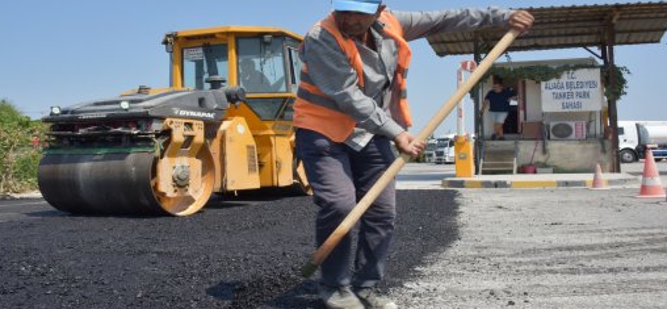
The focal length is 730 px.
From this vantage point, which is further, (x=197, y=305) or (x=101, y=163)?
(x=101, y=163)

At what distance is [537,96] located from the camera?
51.4 ft

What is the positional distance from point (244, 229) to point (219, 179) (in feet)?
6.46

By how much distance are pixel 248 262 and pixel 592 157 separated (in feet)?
39.2

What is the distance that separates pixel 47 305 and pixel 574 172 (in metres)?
13.3

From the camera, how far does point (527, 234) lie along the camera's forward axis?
6.29 meters

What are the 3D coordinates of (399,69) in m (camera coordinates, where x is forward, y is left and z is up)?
(3.60, -0.32, 0.42)

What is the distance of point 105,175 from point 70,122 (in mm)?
951

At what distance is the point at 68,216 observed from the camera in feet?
26.4

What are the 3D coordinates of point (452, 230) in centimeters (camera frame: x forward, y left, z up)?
(652, -105, -67)

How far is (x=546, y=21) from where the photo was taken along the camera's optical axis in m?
14.9

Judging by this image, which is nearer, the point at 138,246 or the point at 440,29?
the point at 440,29

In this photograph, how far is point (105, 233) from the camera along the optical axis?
6.27 meters

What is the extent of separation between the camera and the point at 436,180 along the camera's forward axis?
16.1 m

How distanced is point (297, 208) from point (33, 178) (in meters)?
8.50

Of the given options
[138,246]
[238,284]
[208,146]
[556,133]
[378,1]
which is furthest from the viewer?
[556,133]

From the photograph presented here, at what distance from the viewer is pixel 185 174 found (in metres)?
7.81

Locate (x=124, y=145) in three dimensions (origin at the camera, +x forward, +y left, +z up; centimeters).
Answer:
(749, 217, 10)

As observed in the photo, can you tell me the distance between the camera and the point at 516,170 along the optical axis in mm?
15320

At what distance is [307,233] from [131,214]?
247 cm

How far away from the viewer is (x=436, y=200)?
377 inches

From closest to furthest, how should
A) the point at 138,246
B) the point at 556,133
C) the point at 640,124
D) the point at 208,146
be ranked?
the point at 138,246
the point at 208,146
the point at 556,133
the point at 640,124

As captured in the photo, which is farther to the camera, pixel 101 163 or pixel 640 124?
pixel 640 124
